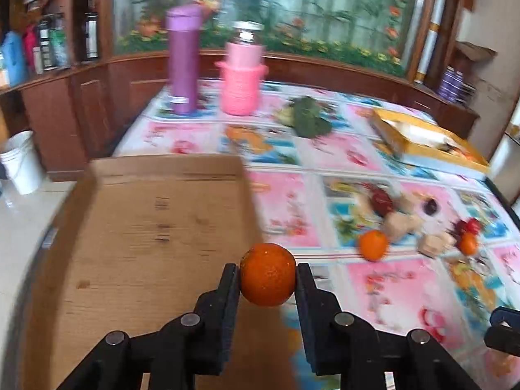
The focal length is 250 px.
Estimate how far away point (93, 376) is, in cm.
4.9
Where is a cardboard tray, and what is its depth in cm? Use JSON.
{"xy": [148, 234], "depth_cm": 24.8}
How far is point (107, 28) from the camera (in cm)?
90.5
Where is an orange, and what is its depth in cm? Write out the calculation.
Position in the image: (267, 266)
Opposite edges: (267, 243), (267, 306)
Size in the image = 306 - 243 = 63 px
Physical size ≈ 3.0 cm
Depth = focal length · physical size / size in the image = 250 · 3.0 / 63 = 11.9 cm
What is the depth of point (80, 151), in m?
1.204
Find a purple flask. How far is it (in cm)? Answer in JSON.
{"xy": [182, 20], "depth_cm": 34.1}
